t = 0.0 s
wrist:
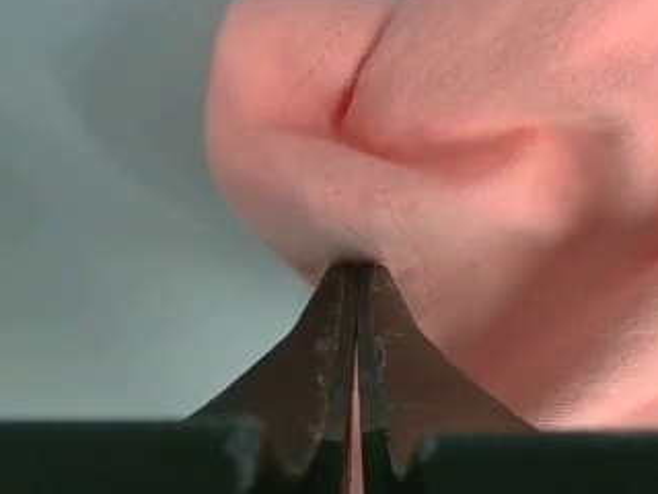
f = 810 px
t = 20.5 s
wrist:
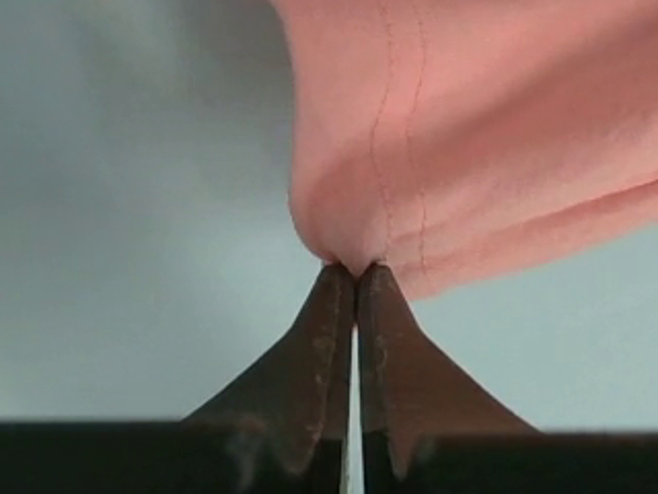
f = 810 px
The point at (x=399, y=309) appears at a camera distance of 12 centimetres.
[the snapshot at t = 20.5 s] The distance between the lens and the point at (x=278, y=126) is 17 centimetres.
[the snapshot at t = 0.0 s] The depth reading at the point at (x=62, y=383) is 17 centimetres.
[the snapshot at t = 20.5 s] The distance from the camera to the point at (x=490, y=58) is 16 centimetres.
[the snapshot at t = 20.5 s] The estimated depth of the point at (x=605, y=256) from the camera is 20 centimetres.
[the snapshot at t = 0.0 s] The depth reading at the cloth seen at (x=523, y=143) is 13 centimetres.
